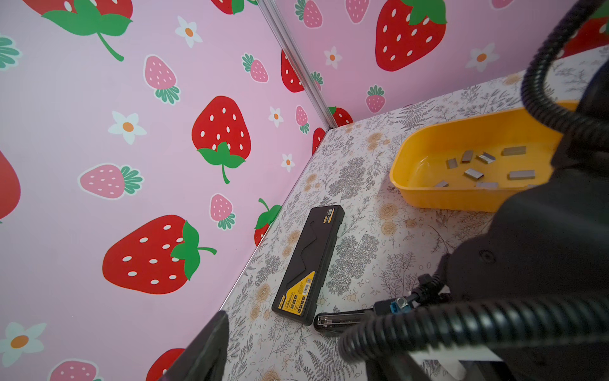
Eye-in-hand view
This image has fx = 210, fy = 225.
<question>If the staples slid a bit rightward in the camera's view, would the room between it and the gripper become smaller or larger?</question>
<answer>larger</answer>
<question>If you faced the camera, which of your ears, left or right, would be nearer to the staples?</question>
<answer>left</answer>
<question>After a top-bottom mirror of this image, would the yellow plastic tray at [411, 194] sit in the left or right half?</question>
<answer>right</answer>
